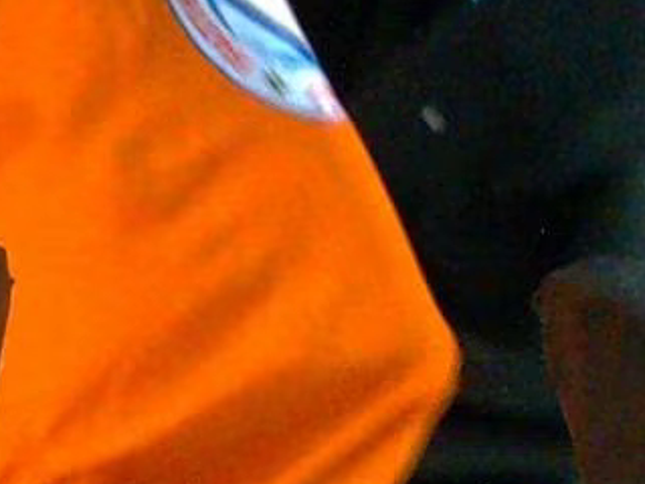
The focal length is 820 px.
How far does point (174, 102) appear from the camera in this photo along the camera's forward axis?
8.37 inches

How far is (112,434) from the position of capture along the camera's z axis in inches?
8.06

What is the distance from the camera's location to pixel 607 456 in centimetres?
9.5

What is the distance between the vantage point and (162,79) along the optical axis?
21.2 cm

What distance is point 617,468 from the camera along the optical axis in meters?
0.09

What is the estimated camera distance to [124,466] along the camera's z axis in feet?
0.67

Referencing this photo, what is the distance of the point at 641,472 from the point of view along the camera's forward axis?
88 mm

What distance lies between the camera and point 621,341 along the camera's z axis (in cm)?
9.0

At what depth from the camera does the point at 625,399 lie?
0.09 meters
